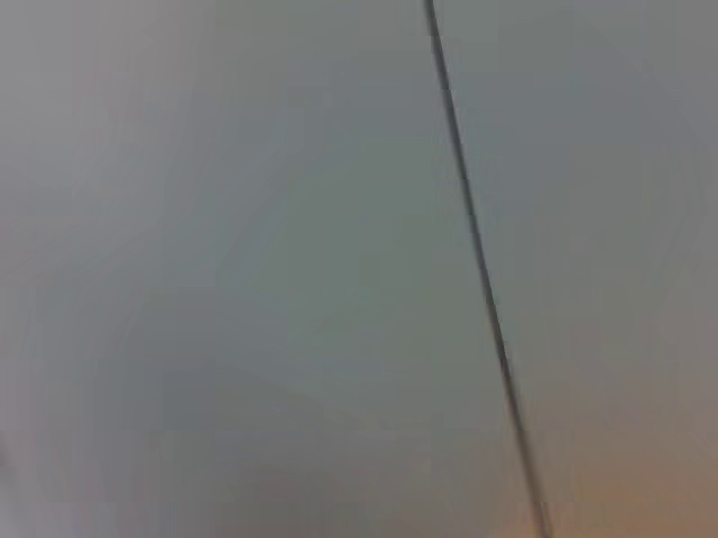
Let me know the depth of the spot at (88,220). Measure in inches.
15.3 inches
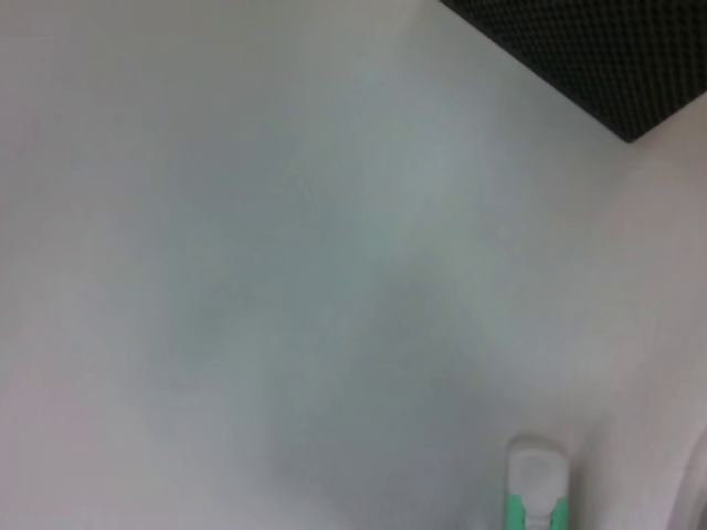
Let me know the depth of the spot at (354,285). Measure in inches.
7.5 inches
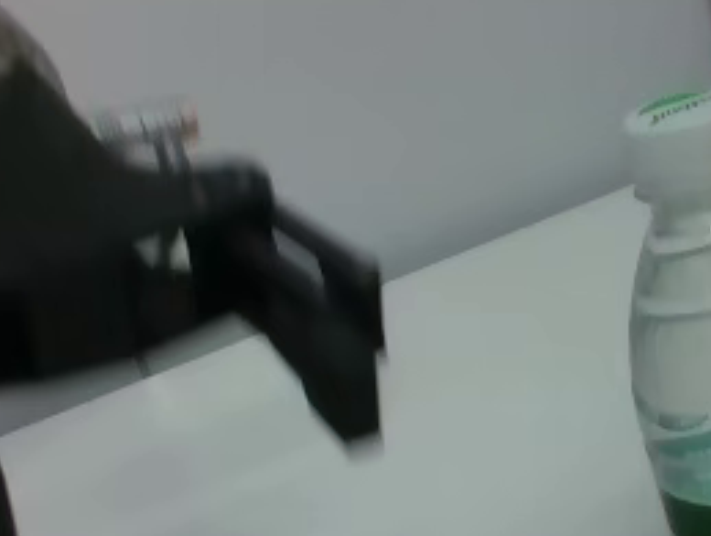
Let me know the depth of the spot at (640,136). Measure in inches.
15.5 inches
